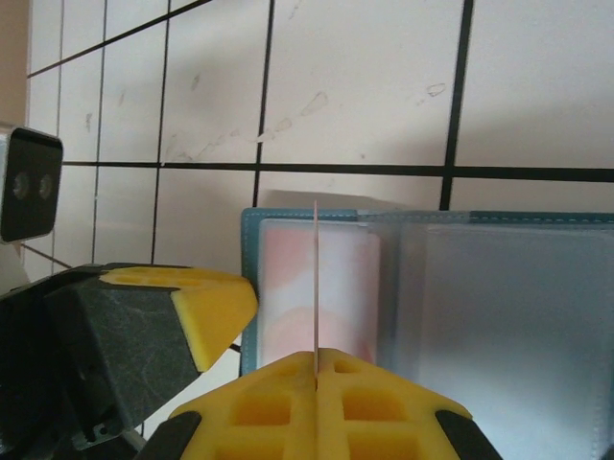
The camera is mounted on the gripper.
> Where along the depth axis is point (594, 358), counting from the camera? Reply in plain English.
Relative to the camera, point (594, 358) sits at a depth of 10.4 cm.
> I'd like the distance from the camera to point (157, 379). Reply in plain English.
Point (157, 379) has a depth from the camera of 14.3 cm.
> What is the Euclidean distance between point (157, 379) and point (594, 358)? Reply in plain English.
As the crow flies, point (157, 379) to point (594, 358) is 14.4 cm.
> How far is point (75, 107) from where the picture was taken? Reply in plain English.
Point (75, 107) has a depth from the camera of 35.3 cm.
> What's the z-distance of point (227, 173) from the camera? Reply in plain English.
Relative to the camera, point (227, 173) sits at a depth of 21.5 cm.
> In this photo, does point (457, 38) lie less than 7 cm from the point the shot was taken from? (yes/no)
no
